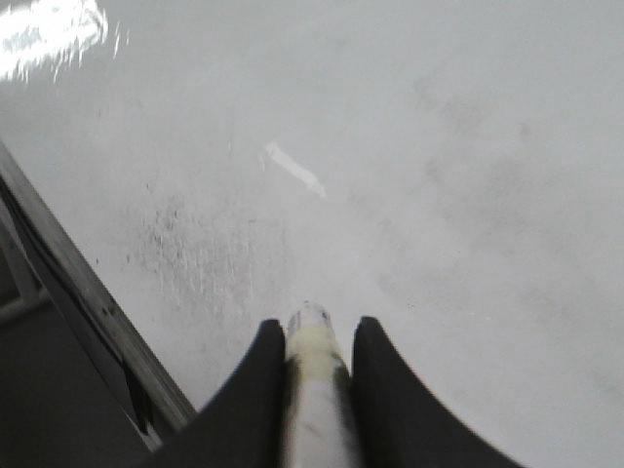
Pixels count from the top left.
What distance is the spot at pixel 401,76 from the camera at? About 289 millimeters.
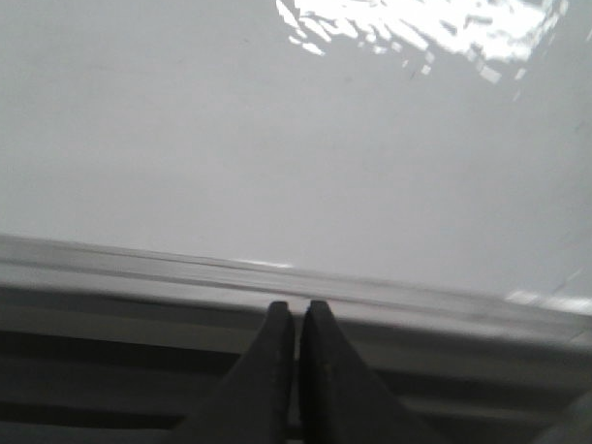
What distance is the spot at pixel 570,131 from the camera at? About 247 millimeters.
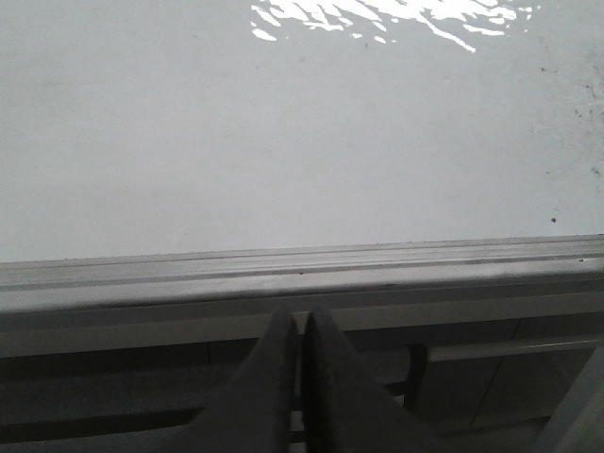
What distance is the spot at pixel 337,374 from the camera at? About 82 millimeters.
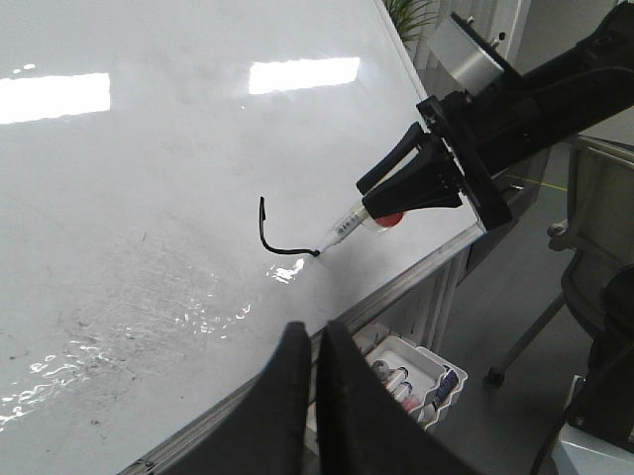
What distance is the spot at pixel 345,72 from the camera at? About 575 millimeters.
